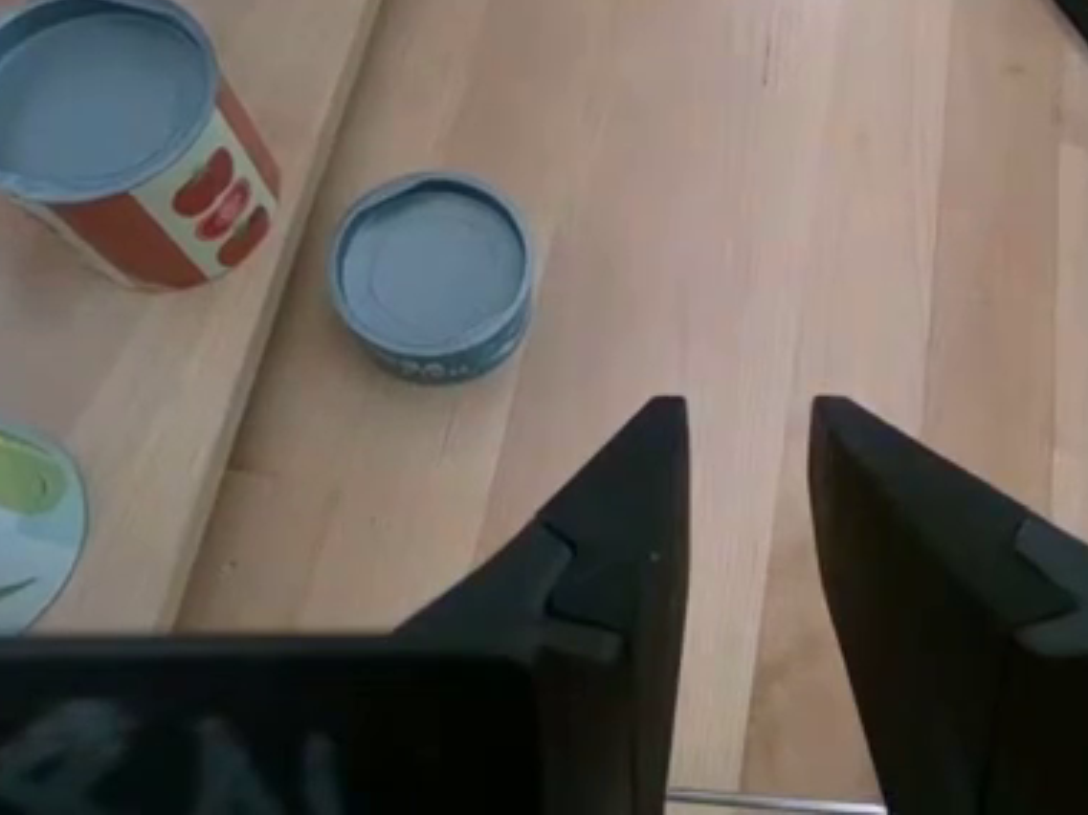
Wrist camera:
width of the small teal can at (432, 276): 6.5cm
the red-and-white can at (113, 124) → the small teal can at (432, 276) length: 9.9cm
